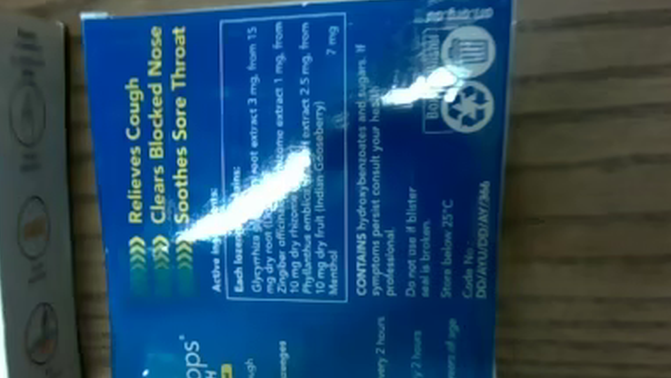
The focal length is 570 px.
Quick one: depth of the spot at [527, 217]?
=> 13.6 cm
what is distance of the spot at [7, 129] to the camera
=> 11.5 cm
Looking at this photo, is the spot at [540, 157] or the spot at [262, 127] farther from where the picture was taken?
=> the spot at [540, 157]
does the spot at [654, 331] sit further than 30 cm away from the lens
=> no
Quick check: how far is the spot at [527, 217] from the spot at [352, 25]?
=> 6.2 cm
